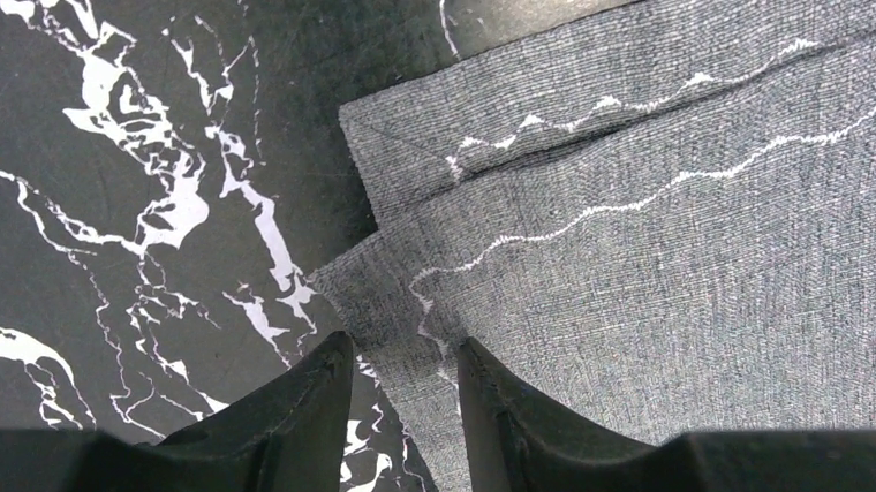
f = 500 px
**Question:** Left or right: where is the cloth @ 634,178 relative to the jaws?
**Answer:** right

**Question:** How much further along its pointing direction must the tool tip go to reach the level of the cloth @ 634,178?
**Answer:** 0.7 inches

